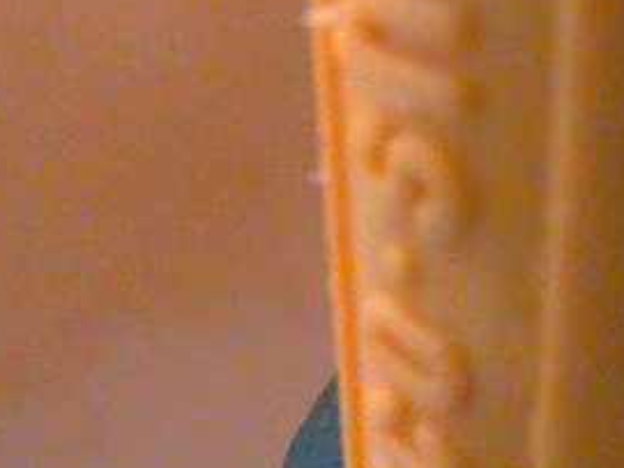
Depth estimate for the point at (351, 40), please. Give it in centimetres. 5.9 centimetres
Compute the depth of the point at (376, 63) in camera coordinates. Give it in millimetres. 59 millimetres
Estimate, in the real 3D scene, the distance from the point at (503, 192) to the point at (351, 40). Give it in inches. 0.5 inches
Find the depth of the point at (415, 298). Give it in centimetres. 6.3 centimetres
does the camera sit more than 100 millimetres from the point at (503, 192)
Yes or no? no
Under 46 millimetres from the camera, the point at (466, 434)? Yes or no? no
